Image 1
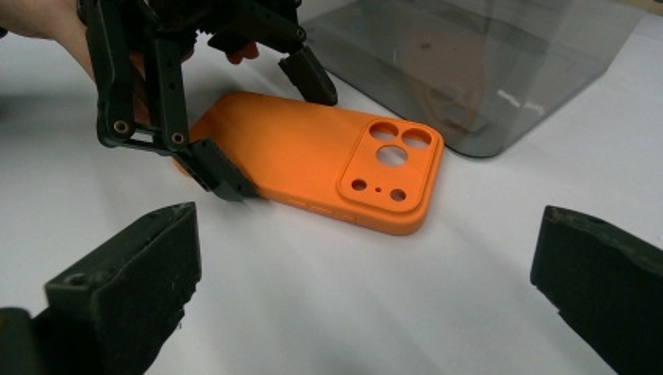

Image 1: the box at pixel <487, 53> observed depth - 16 cm
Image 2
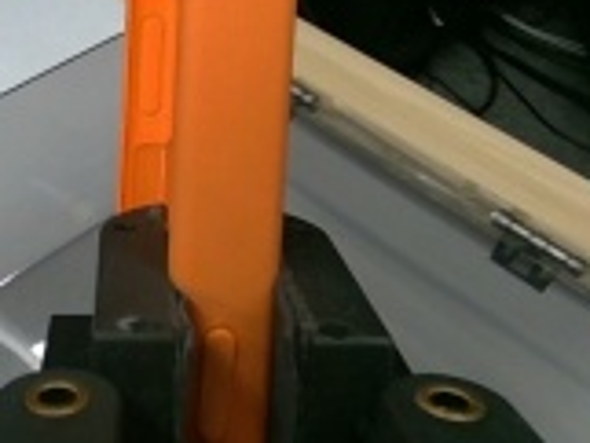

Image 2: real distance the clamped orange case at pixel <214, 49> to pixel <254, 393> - 3 cm
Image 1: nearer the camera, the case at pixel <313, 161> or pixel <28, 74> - The case at pixel <313, 161>
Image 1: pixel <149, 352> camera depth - 6 cm
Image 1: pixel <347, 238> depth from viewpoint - 17 cm
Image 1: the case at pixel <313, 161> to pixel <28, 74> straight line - 29 cm
